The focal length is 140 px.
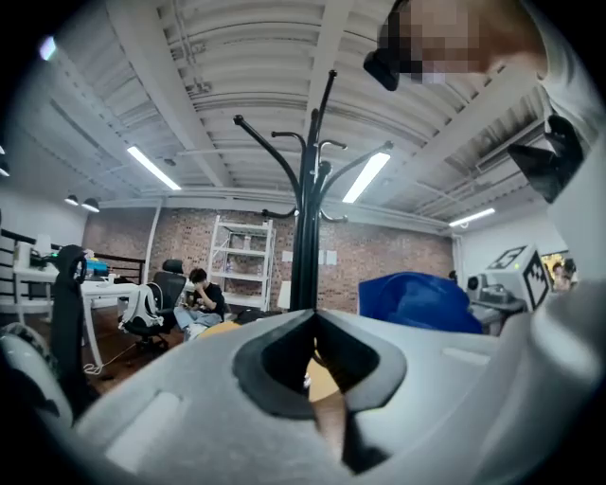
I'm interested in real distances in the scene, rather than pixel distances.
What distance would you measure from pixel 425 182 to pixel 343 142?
5.748ft

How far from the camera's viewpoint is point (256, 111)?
1.246 metres

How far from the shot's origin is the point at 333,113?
1.249 m

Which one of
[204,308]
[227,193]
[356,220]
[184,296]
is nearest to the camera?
[204,308]

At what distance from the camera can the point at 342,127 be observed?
1.426 metres

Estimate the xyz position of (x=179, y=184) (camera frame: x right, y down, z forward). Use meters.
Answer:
(-3.030, -1.340, 2.583)

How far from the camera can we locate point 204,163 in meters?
1.653

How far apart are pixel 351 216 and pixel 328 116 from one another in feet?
6.563

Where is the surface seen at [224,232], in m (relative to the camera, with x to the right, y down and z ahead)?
(-1.582, -0.159, 2.511)

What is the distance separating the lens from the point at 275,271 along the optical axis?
100.96 inches

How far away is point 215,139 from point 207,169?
45.5cm

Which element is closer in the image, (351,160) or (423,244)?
(351,160)

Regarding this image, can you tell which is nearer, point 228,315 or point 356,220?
point 228,315

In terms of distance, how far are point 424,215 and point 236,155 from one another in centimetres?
411.2

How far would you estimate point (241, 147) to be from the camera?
70.55 inches

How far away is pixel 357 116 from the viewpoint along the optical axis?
4.120ft

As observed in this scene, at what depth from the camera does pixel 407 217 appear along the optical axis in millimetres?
2772

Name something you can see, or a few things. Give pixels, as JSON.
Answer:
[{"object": "pole", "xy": [305, 246]}]
